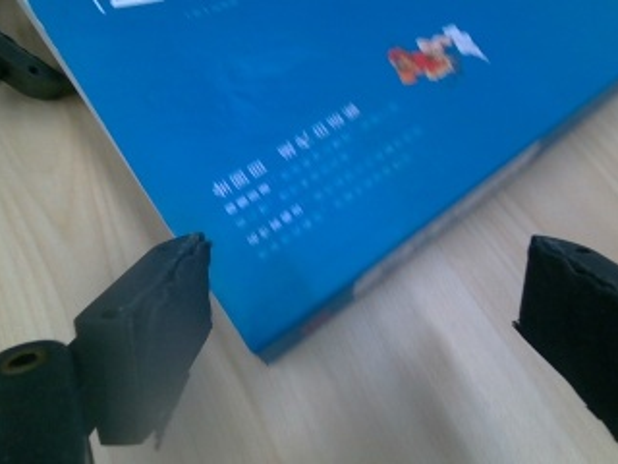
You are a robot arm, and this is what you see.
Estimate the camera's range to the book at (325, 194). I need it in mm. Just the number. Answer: 130
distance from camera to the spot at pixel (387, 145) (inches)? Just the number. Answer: 5.4
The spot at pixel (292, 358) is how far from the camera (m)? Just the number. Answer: 0.140
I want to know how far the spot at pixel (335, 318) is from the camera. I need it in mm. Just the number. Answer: 145
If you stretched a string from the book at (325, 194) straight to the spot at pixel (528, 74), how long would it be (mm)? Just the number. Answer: 89
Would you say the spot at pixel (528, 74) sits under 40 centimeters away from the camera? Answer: yes
